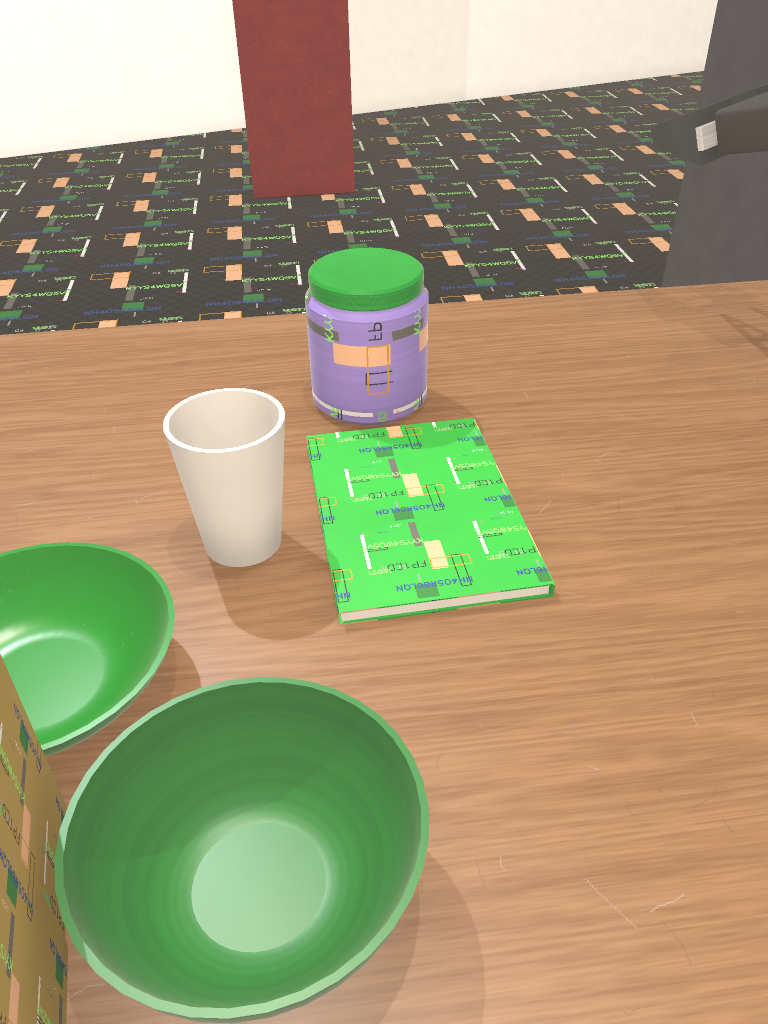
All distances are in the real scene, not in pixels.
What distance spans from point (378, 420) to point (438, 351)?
0.13 meters

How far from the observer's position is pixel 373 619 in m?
0.47

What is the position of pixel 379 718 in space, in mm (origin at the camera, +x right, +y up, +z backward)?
(-2, -87, -357)

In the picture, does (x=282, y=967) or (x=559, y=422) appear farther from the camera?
(x=559, y=422)

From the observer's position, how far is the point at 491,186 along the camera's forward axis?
307.4 cm

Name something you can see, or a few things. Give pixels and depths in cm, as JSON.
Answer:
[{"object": "bowl", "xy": [242, 849], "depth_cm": 36.4}, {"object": "jar", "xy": [367, 335], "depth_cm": 58.3}]

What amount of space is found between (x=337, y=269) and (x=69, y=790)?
0.38 metres

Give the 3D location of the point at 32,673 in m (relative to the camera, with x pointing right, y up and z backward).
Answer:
(-0.184, -0.085, -0.443)

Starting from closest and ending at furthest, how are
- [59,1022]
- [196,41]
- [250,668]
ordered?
[59,1022]
[250,668]
[196,41]

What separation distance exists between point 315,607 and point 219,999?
0.716ft

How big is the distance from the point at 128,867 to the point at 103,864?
1.3cm

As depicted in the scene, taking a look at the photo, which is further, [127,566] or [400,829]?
[127,566]

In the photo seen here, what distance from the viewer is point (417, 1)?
376.3cm

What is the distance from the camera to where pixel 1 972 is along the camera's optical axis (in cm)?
25.4

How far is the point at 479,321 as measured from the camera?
770 millimetres

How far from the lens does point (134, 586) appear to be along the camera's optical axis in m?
0.46

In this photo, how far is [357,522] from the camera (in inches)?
20.79

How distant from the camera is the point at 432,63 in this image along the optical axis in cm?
394.4
